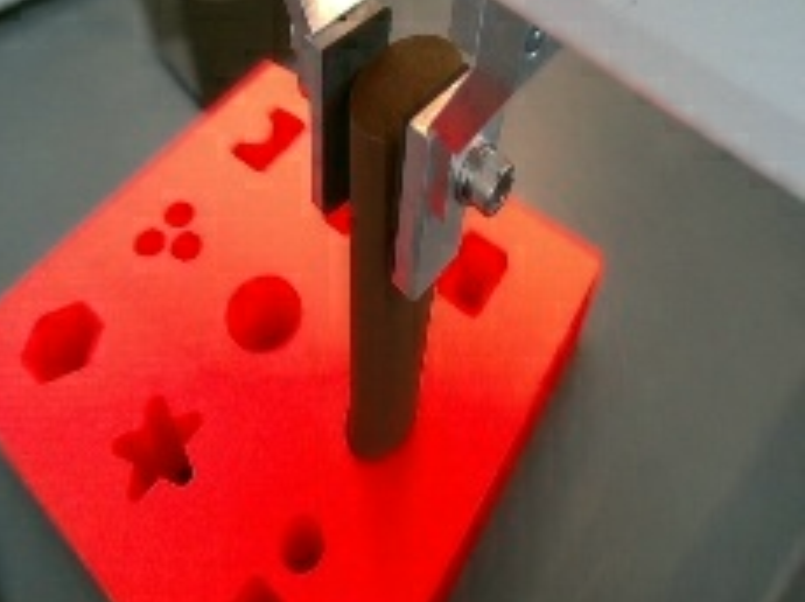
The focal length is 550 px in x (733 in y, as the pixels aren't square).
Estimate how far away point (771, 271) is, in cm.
32.5
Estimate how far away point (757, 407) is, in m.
0.282
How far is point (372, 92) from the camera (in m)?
0.129
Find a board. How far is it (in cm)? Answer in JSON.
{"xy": [120, 551], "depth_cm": 20.9}
